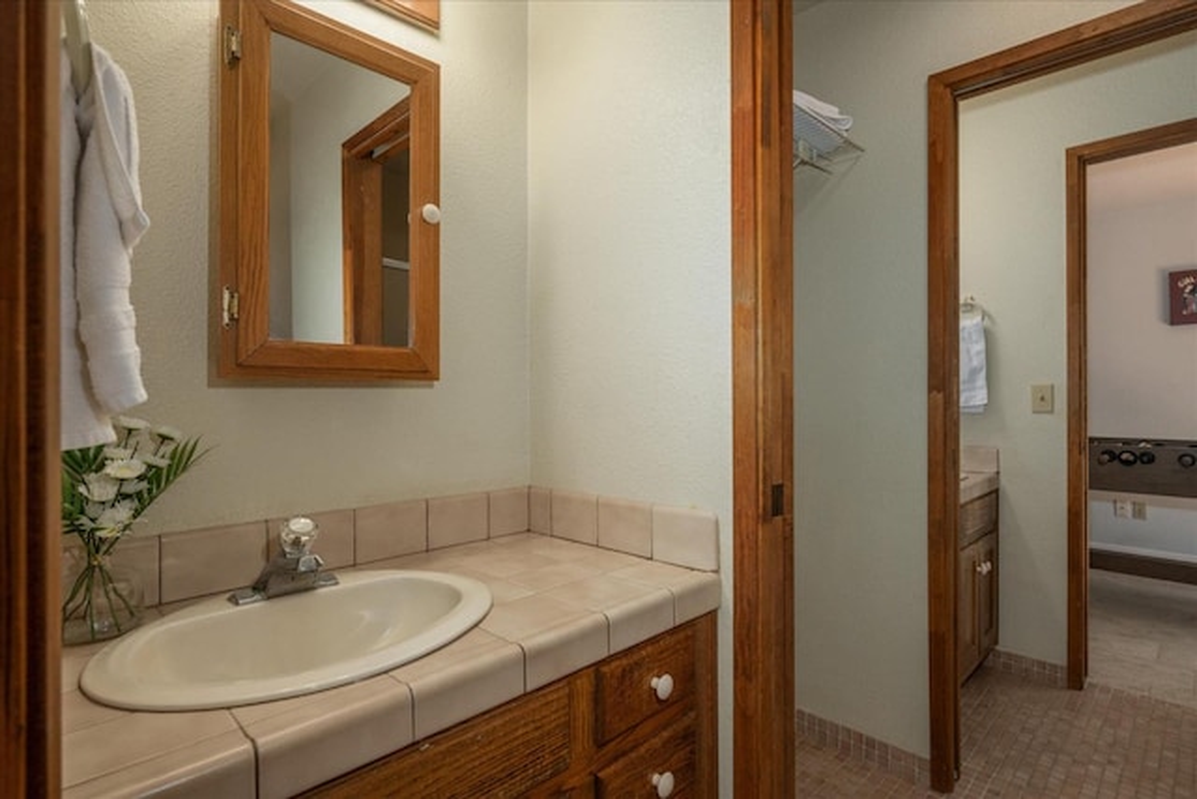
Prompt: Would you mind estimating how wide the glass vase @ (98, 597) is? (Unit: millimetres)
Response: 103mm.

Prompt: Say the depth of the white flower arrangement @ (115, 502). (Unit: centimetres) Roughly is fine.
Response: 81cm.

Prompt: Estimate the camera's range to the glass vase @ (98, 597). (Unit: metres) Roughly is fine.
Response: 0.80m.

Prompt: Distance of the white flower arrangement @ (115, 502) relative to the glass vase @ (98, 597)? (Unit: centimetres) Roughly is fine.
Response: 10cm.

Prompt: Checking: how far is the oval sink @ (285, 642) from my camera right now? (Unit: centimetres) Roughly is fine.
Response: 90cm.

